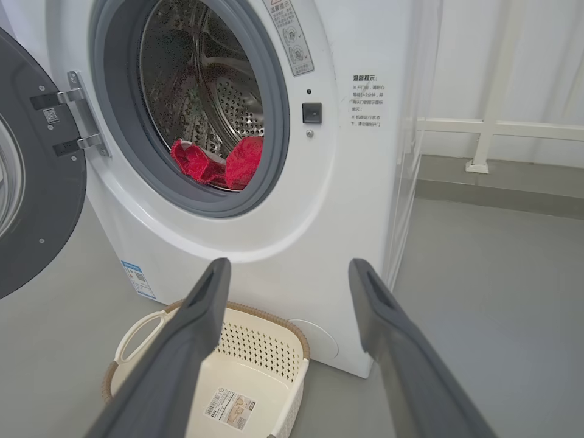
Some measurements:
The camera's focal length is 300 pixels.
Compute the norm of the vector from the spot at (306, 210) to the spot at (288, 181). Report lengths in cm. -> I get 4.4 cm.
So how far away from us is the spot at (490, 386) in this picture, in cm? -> Around 48.3 cm.
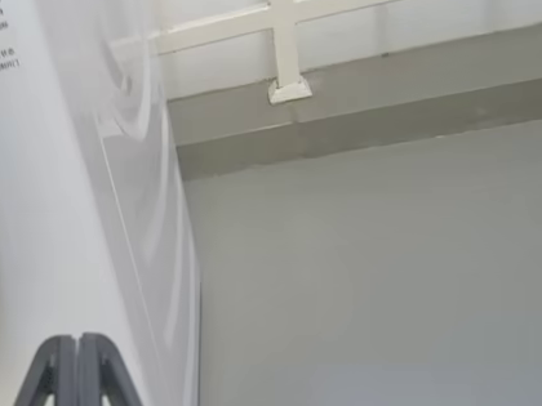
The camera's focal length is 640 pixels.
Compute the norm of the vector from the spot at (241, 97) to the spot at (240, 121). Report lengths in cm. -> I get 7.7 cm.
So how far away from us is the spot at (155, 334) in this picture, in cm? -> Around 46.6 cm.
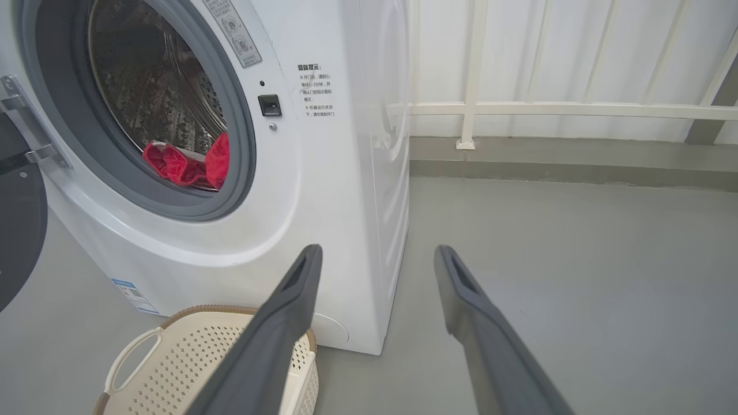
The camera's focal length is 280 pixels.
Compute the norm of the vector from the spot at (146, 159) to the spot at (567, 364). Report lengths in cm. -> I get 75.7 cm.
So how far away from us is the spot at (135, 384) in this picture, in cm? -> Around 40.0 cm.
